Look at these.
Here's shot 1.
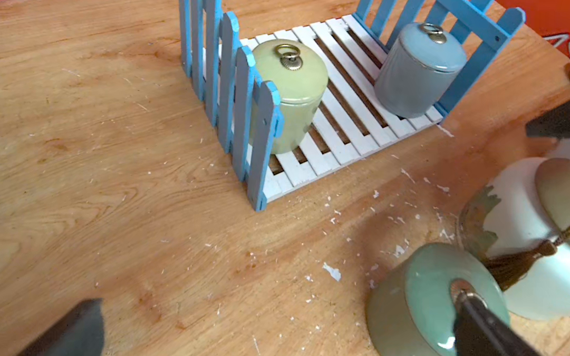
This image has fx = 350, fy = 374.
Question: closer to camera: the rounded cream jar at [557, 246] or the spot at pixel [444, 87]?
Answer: The nearer one is the rounded cream jar at [557, 246].

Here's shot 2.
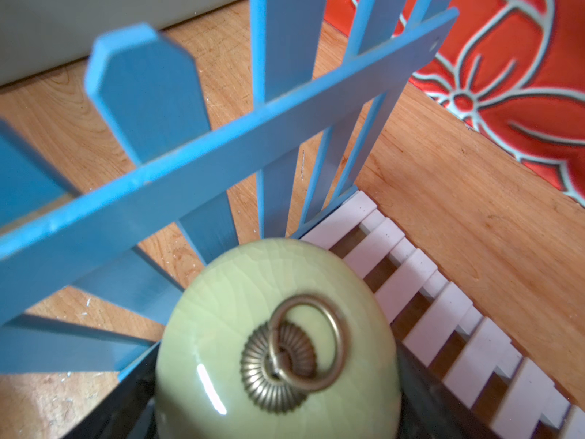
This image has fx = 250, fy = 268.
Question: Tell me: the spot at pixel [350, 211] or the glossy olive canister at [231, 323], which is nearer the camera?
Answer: Looks like the glossy olive canister at [231, 323].

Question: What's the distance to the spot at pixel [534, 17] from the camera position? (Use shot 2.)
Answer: 24.6 cm, roughly.

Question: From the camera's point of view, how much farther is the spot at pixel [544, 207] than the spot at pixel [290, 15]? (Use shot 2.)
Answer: Looks like 19.9 cm.

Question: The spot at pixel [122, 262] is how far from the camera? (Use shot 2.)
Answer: I'd say 8.0 cm.

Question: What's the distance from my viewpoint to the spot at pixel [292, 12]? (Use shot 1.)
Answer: The depth is 54.3 cm.

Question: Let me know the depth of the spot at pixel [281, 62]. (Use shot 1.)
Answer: About 31.7 cm from the camera.

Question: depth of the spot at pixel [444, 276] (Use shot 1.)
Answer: The depth is 28.0 cm.

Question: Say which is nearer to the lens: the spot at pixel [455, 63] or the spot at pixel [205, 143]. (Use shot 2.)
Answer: The spot at pixel [205, 143], I think.

